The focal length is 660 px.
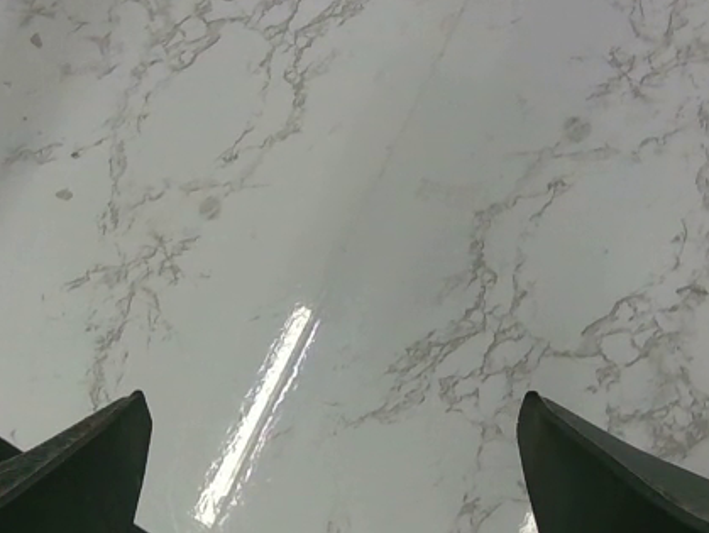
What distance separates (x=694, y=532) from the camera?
7.5 cm

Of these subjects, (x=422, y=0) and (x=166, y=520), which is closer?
(x=166, y=520)

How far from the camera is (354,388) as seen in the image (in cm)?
32.7

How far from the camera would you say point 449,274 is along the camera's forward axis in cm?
33.0

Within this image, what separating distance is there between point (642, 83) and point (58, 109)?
0.324m

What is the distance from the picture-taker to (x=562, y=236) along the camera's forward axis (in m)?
0.324

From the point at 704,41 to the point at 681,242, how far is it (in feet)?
0.332

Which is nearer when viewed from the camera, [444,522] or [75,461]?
[75,461]

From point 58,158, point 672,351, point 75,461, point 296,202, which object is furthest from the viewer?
point 58,158

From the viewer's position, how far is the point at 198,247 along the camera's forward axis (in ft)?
1.181

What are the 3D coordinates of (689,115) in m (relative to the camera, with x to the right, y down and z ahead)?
(0.160, -0.072, 0.325)

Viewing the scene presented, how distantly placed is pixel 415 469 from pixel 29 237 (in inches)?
10.12

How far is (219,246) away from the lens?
358 mm

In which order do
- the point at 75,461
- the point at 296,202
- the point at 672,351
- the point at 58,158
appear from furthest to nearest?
the point at 58,158
the point at 296,202
the point at 672,351
the point at 75,461

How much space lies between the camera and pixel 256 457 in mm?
328

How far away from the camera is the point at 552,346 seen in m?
0.313

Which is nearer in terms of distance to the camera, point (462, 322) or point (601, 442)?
point (601, 442)

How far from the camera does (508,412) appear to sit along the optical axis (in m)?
0.310

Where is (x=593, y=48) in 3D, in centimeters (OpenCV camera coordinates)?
(11.9, -10.9, 34.2)

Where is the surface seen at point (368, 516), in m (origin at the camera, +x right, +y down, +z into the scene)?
(0.007, 0.121, 0.312)

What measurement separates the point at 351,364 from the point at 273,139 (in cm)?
13.0

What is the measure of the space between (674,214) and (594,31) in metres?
0.102

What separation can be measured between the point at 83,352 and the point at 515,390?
0.232m
